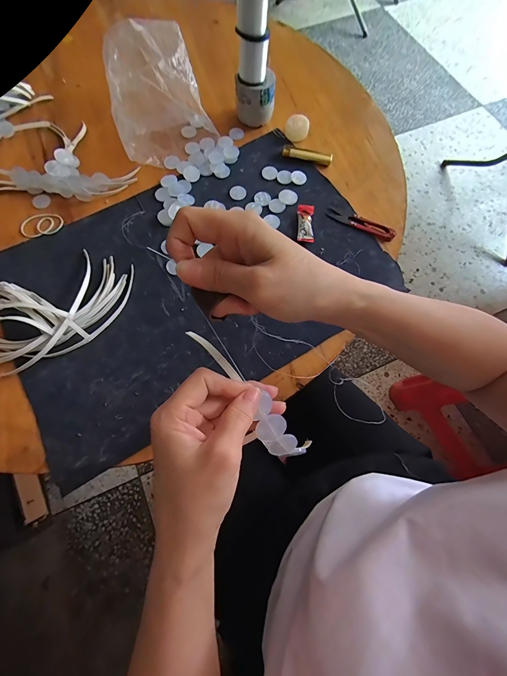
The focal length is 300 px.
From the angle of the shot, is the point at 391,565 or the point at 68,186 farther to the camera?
the point at 68,186

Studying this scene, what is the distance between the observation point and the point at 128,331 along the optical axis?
0.389 m

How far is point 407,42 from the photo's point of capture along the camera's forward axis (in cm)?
157.7

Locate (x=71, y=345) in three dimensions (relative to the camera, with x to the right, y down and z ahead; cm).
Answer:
(-22.9, 1.0, 37.3)

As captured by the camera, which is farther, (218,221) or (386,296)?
(386,296)

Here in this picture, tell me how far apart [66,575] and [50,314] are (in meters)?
0.979

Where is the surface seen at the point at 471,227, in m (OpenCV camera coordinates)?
(0.976, -0.494, 1.328)

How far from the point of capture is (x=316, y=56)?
0.585 meters

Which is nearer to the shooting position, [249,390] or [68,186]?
[249,390]

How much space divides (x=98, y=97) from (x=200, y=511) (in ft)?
2.240

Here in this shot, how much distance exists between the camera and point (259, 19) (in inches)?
15.50

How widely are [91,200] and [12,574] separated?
103.9 cm

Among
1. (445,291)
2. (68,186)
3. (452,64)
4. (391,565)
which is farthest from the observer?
(452,64)

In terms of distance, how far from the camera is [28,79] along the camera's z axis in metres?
0.538

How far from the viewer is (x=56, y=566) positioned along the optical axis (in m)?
0.894

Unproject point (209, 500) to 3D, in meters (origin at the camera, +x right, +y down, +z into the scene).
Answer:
(-0.025, 0.094, 0.172)

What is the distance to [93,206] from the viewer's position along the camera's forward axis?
45.6 cm

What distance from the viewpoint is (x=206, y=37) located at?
0.604 metres

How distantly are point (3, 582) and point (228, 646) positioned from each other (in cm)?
86.3

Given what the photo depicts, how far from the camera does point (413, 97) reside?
1.511m

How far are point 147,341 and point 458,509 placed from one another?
1.156ft

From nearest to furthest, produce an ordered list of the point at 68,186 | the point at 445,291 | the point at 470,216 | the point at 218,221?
1. the point at 218,221
2. the point at 68,186
3. the point at 445,291
4. the point at 470,216

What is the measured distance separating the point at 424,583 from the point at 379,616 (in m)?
0.033
